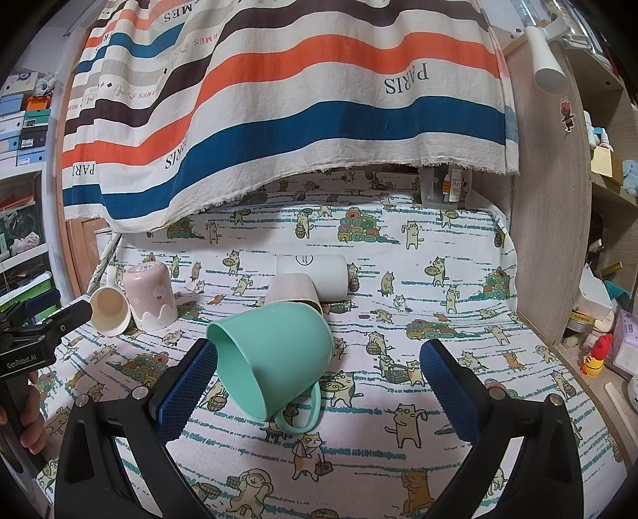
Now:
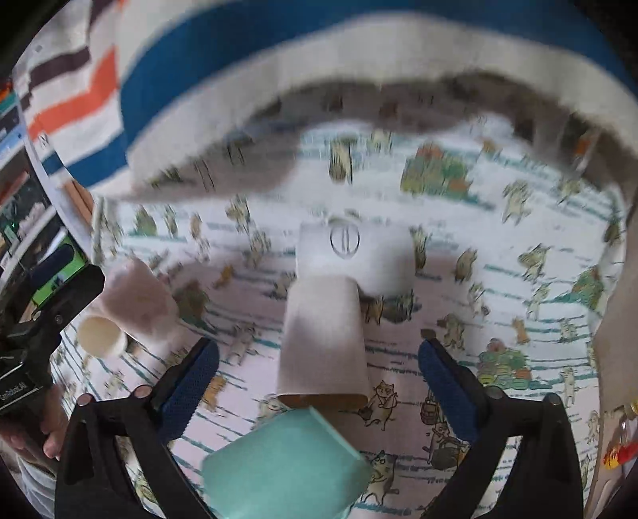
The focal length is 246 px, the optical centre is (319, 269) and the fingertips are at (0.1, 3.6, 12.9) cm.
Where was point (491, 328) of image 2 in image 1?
[415, 316]
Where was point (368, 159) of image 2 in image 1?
[318, 221]
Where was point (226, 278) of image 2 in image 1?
[218, 300]
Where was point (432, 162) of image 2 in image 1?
[355, 219]
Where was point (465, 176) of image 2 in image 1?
[375, 224]
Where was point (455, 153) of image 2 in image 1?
[367, 211]
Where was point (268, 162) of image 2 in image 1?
[258, 225]
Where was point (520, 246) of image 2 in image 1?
[424, 263]
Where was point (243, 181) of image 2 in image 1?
[239, 238]
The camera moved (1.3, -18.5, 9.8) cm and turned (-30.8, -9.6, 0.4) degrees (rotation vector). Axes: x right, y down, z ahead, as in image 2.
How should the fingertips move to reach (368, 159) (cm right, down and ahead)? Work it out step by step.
Same point in image 1: (318, 221)
Lens distortion: too large to triangulate
Estimated depth ≈ 23.0 cm
Right of the camera ≈ 5.0 cm
Down from the camera ≈ -11.3 cm
From the fingertips = (right, down, depth) − fingertips = (5.0, -11.3, 23.0) − (0.1, 3.6, 12.9) = (4.9, -14.9, 10.1) cm
Between the fingers? no
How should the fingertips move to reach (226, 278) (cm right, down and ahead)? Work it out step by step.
Same point in image 1: (218, 300)
Lens distortion: small
With the camera's turn undone = (218, 300) rotated by (30.8, 9.6, -0.4) degrees = (258, 164)
Shift in y = 164 − 278 = -114 px
Pixels from centre = 164 − 269 = -105 px
Depth = (focal length × move down − pixels from centre × move ahead) ÷ shift = (246 × (-18.5) − (-105) × 9.8) ÷ (-114) = (-4551 − (-1029)) ÷ (-114) = -3522 ÷ (-114) = 30.9 cm
Right of the camera ≈ -12.3 cm
Down from the camera ≈ 1.2 cm
From the fingertips = (right, down, depth) − fingertips = (-12.3, 1.2, 30.9) − (0.1, 3.6, 12.9) = (-12.4, -2.4, 18.0) cm
Between the fingers? no
